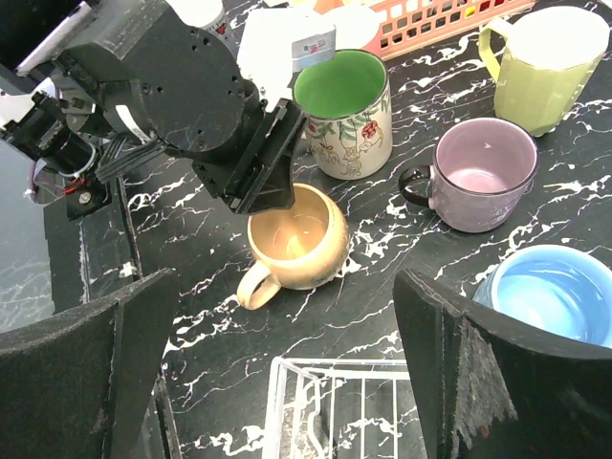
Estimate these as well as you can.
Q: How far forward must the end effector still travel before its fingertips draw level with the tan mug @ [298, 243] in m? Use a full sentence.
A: Ignoring sideways offset, the tan mug @ [298, 243] is ahead of the fingertips along the tool axis by 0.177 m.
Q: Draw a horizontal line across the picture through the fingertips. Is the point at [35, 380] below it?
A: Yes.
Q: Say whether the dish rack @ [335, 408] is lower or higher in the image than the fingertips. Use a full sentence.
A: In the image, the dish rack @ [335, 408] appears lower than the fingertips.
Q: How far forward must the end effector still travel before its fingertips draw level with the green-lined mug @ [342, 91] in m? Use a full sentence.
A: Ignoring sideways offset, the green-lined mug @ [342, 91] is ahead of the fingertips along the tool axis by 0.335 m.
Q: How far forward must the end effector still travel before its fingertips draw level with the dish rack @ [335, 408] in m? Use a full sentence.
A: Ignoring sideways offset, the dish rack @ [335, 408] is ahead of the fingertips along the tool axis by 0.016 m.
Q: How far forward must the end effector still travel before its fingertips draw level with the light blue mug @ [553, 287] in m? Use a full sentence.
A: Ignoring sideways offset, the light blue mug @ [553, 287] is ahead of the fingertips along the tool axis by 0.096 m.
